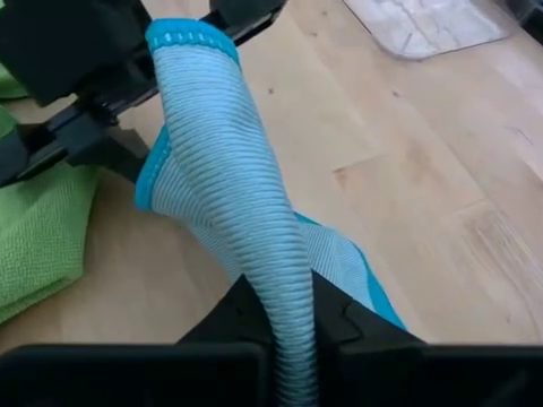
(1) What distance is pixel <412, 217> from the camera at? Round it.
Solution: That's 10 inches.
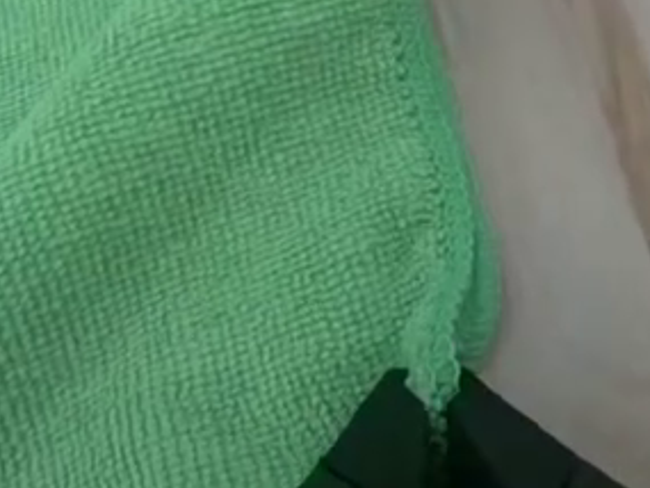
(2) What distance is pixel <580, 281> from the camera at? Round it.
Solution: That's 4 inches.
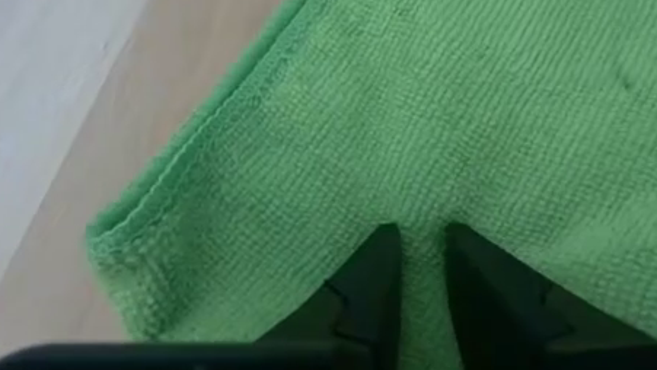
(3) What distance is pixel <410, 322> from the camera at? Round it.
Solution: That's 4 inches.
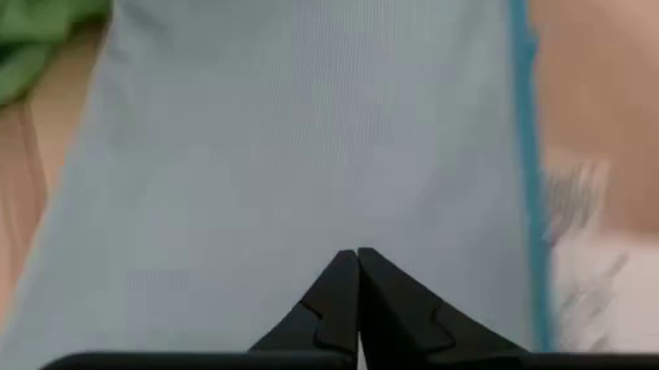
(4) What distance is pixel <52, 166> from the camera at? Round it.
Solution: That's 7 inches.
